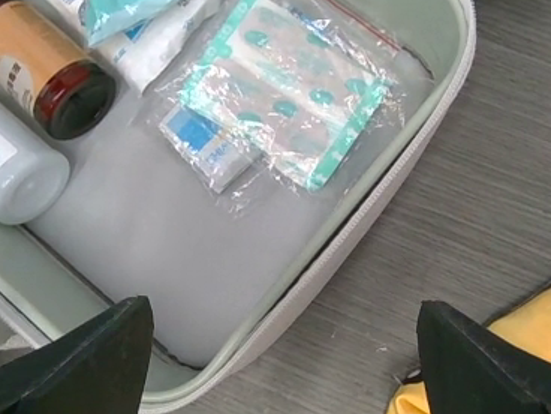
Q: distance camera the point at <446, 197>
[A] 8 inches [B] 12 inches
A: B
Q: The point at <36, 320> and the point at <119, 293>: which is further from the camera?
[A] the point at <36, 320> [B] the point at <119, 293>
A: B
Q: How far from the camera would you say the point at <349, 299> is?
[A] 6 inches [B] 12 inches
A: B
